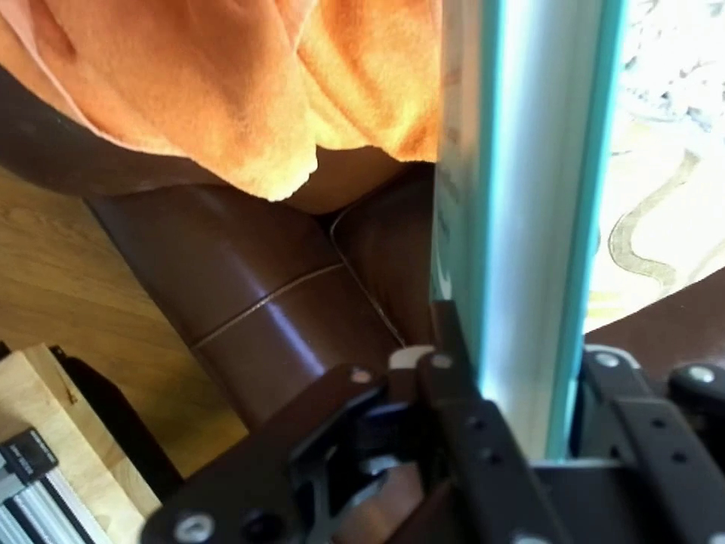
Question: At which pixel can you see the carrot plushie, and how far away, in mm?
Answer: no carrot plushie in this image

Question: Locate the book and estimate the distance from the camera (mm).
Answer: <535, 189>, 103 mm

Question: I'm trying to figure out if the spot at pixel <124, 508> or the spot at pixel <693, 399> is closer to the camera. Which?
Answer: the spot at pixel <693, 399>

